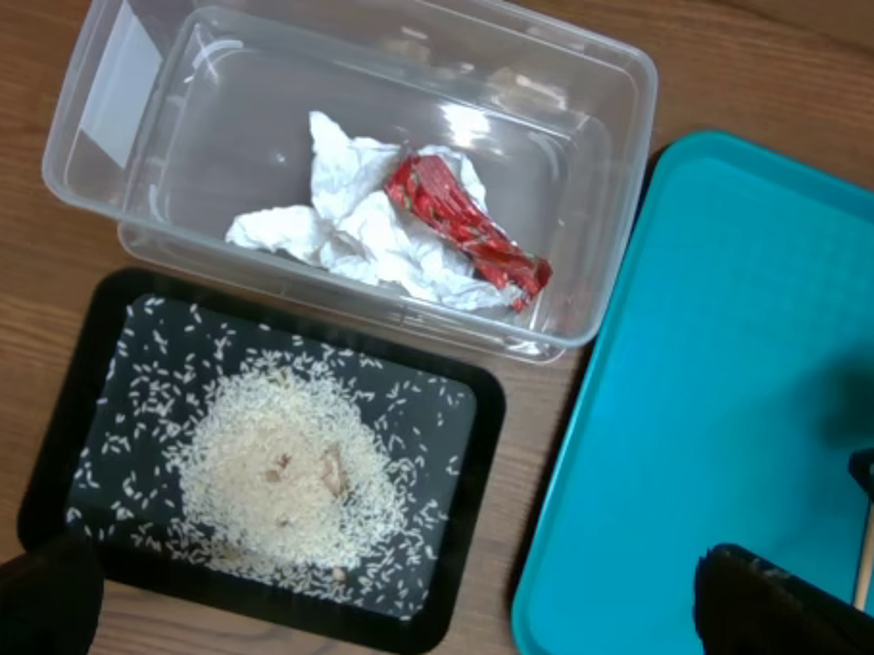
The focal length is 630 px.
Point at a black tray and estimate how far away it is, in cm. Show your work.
Position in the image: (137, 567)
Edge pixels: (57, 404), (472, 526)
Size in the image = √((472 - 57)² + (526 - 404)²) = 433 px
Actual size ≈ 28.7 cm
Distance from the camera = focal length · actual size / size in the image = 630 · 28.7 / 433 = 41.8 cm
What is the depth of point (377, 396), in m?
0.433
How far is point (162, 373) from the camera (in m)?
0.420
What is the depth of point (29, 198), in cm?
42.7
